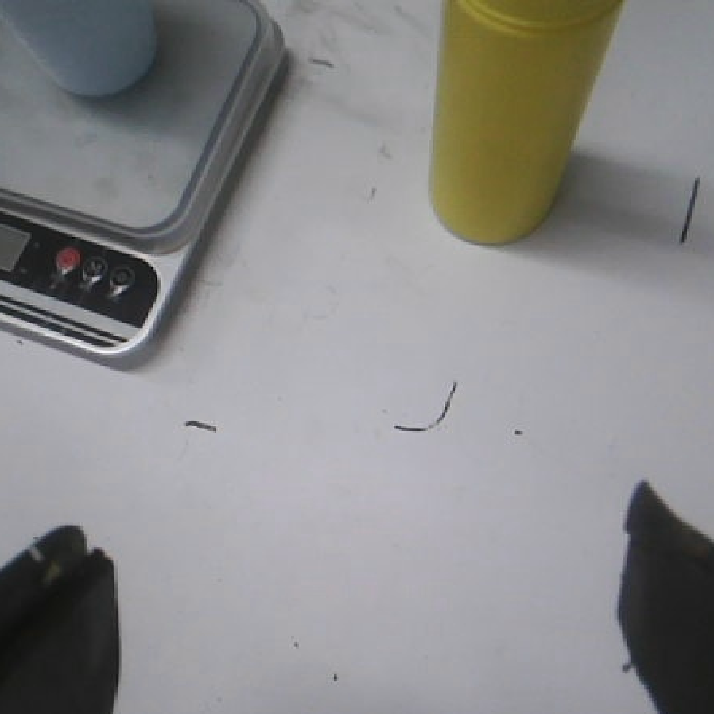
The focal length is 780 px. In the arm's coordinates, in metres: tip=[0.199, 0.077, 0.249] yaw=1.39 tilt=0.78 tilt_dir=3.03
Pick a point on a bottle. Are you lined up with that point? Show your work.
Bottle: pixel (519, 59)
Going straight down, the gripper lands at: (402, 665)
Error right in the image ~ 0.051 m
Error up in the image ~ 0.184 m
Image right, in the arm's axes = (cos(yaw), sin(yaw)) = (cos(1.39), sin(1.39)) = (0.180, 0.984)
Image up, in the arm's axes = (-sin(yaw), cos(yaw)) = (-0.984, 0.180)
Move = error right * image right + error up * image up = 0.051 * (0.180, 0.984) + 0.184 * (-0.984, 0.180) = (-0.172, 0.083) m
New position = tip + move = (0.199, 0.077) + (-0.172, 0.083) = (0.027, 0.160) m
Distance to move = sqrt((-0.172)**2 + 0.083**2) = 0.191 m
Lined up (within 0.02 m)? 0.191 >= 0.02, so no
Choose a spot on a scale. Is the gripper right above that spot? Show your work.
Scale: pixel (56, 210)
Going straight down, the gripper lands at: (402, 665)
Error right in the image ~ -0.153 m
Error up in the image ~ 0.201 m
Image right, in the arm's axes = (cos(yaw), sin(yaw)) = (cos(1.39), sin(1.39)) = (0.180, 0.984)
Image up, in the arm's axes = (-sin(yaw), cos(yaw)) = (-0.984, 0.180)
Move = error right * image right + error up * image up = -0.153 * (0.180, 0.984) + 0.201 * (-0.984, 0.180) = (-0.225, -0.114) m
New position = tip + move = (0.199, 0.077) + (-0.225, -0.114) = (-0.026, -0.037) m
Distance to move = sqrt((-0.225)**2 + (-0.114)**2) = 0.252 m
Lined up (within 0.02 m)? 0.252 >= 0.02, so no
